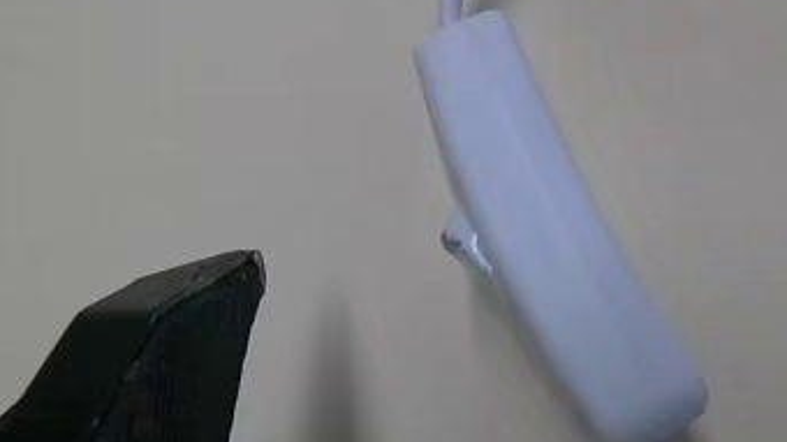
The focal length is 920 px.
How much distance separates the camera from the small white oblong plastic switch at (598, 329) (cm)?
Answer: roughly 10.5 centimeters
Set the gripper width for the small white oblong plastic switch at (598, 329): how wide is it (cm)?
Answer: roughly 1.4 centimeters
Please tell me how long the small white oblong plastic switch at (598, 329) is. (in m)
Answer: roughly 0.057 meters
